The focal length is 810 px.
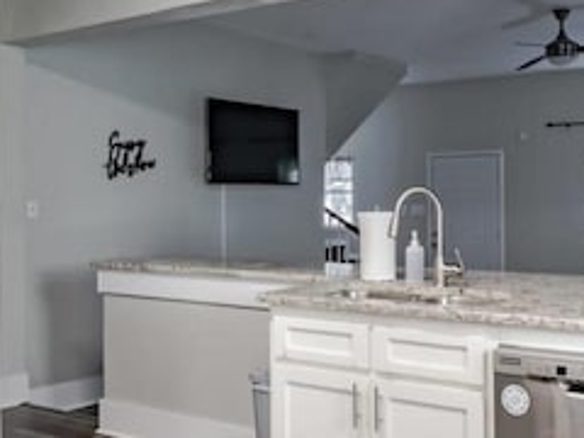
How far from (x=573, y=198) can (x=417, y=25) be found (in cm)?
334

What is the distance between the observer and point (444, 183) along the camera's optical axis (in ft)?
30.2

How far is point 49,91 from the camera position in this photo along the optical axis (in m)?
4.88

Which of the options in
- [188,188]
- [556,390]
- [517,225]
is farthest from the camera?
[517,225]

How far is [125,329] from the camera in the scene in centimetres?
421

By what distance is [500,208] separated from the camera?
8.80m

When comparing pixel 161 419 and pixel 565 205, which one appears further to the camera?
pixel 565 205

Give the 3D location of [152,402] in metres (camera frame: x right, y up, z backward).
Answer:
(-0.68, -0.90, -4.11)

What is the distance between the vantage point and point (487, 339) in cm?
238

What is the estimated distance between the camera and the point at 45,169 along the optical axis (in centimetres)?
486

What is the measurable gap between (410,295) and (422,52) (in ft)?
15.1

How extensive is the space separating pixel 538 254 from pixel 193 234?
14.2ft

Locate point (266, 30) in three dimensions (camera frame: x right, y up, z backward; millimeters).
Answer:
(-183, 1418, -6046)

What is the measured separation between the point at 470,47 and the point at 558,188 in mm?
2314

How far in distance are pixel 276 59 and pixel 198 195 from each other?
4.62 ft

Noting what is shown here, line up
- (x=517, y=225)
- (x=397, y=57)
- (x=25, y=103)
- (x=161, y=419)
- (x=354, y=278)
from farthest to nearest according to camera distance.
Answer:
(x=517, y=225) > (x=397, y=57) > (x=25, y=103) > (x=161, y=419) > (x=354, y=278)

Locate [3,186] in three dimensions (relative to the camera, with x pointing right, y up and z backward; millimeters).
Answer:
(-1611, 193, -4682)

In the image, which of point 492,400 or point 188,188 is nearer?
point 492,400

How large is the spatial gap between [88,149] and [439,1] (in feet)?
8.00

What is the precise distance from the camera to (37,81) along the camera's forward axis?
482cm

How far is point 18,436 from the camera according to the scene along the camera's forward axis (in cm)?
429

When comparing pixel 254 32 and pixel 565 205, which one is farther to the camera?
pixel 565 205

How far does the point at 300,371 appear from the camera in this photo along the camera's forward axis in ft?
9.18
